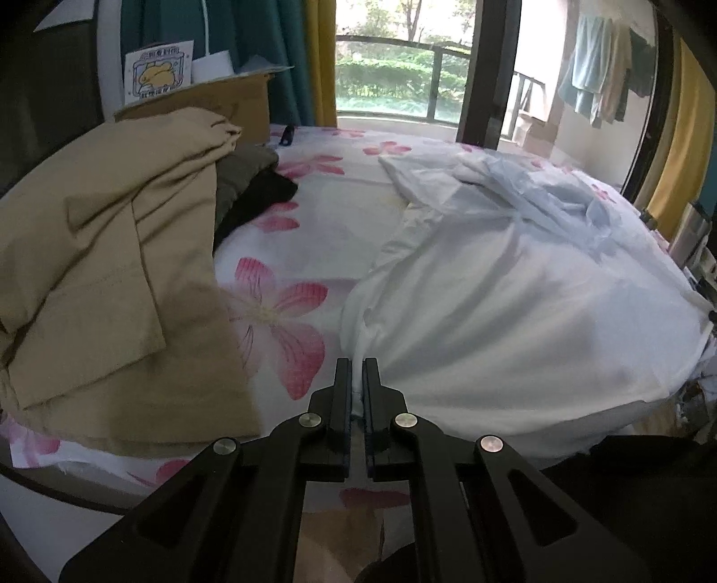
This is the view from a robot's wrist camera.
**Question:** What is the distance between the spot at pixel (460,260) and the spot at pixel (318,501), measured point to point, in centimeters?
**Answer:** 19.4

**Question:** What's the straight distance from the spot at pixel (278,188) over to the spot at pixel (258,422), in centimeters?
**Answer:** 23.9

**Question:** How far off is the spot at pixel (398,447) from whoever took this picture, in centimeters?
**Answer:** 6.9

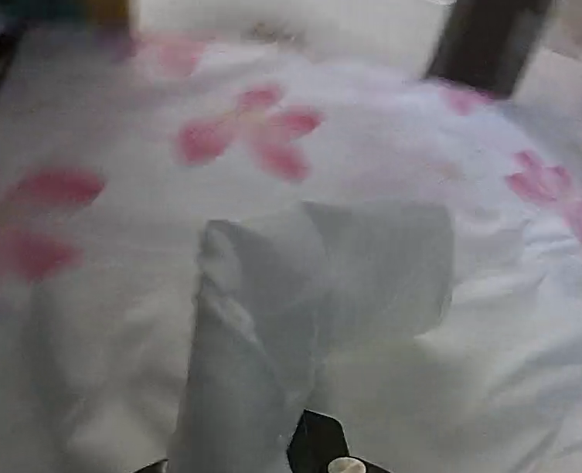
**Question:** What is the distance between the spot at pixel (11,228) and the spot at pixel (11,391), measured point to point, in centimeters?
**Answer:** 8.0

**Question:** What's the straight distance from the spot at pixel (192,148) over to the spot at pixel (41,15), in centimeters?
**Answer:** 20.0

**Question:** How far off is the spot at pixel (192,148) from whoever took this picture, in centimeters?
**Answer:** 25.7

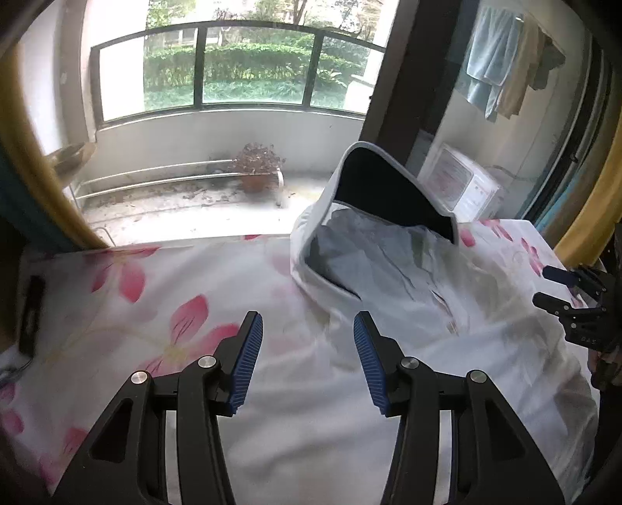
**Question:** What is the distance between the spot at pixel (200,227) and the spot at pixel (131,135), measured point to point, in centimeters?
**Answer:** 82.2

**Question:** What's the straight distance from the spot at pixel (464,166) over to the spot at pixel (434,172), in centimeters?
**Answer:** 34.6

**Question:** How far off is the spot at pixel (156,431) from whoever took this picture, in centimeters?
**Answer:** 5.1

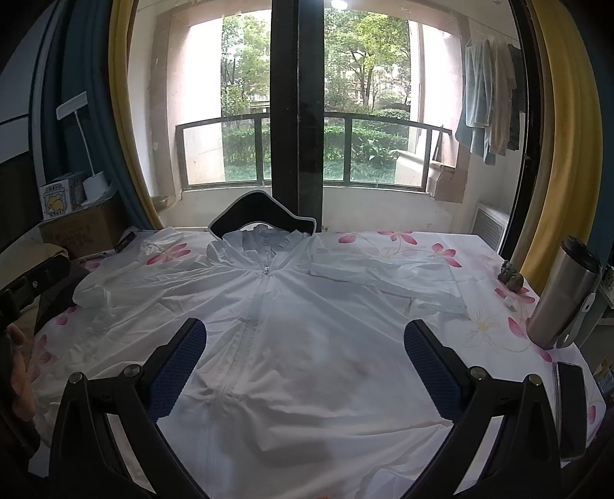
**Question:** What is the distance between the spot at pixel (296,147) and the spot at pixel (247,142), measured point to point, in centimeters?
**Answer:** 152.1

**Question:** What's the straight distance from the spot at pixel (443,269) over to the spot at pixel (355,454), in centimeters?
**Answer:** 37.0

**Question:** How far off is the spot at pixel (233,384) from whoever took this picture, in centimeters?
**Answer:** 22.6

